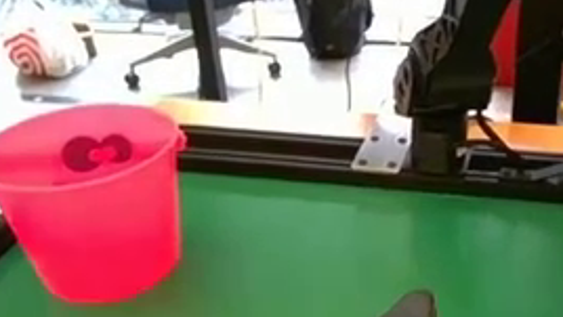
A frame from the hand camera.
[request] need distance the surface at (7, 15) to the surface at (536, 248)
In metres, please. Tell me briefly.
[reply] Going straight from the surface at (7, 15) to the surface at (536, 248) covers 3.446 m.
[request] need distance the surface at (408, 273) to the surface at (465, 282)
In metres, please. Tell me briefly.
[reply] Going straight from the surface at (408, 273) to the surface at (465, 282) covers 0.049 m.
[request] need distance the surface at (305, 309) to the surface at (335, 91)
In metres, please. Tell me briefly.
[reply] Going straight from the surface at (305, 309) to the surface at (335, 91) covers 2.466 m.
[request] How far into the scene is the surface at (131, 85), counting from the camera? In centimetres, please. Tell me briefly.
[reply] The surface at (131, 85) appears at a camera distance of 319.0 cm.
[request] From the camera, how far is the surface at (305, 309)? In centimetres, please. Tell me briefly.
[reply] In this image, the depth of the surface at (305, 309) is roughly 53.5 cm.
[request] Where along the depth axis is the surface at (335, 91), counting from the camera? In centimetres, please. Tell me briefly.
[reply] The distance from the camera to the surface at (335, 91) is 295.8 cm.
